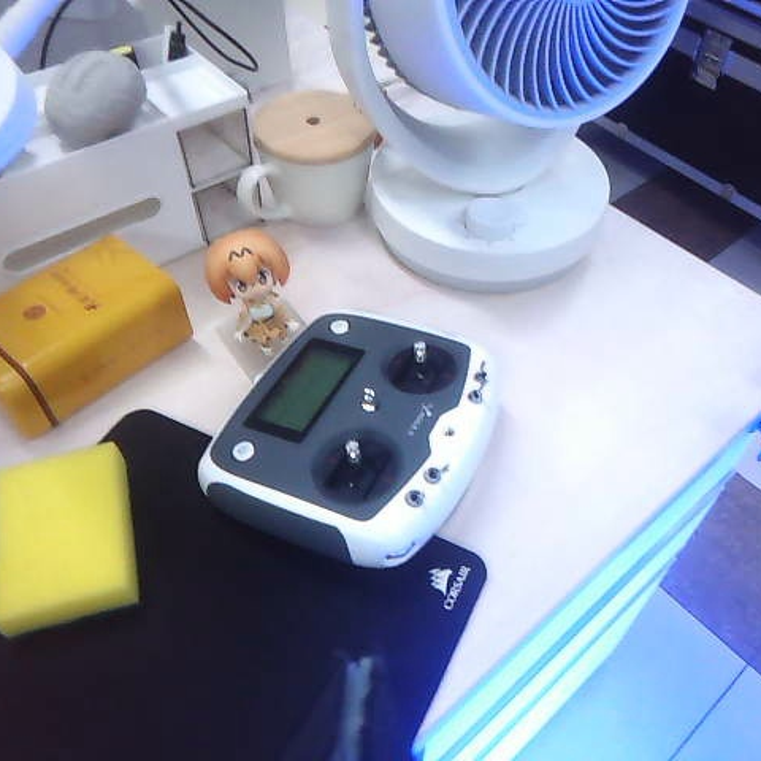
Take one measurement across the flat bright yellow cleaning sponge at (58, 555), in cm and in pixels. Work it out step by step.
True size: about 10.1 cm
Edges: (50, 456), (65, 624)
Size in pixels = sqrt((65 - 50)^2 + (624 - 456)^2) = 169 px
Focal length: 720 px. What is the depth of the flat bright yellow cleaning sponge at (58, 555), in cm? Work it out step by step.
Depth = focal length * true size / size in pixels = 720 * 10.1 / 169 = 43.0 cm
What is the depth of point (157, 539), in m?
0.443
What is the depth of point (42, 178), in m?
0.490
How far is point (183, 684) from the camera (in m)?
0.390
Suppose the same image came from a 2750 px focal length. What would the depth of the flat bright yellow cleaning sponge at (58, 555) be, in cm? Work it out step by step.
Depth = focal length * true size / size in pixels = 2750 * 10.1 / 169 = 164.3 cm
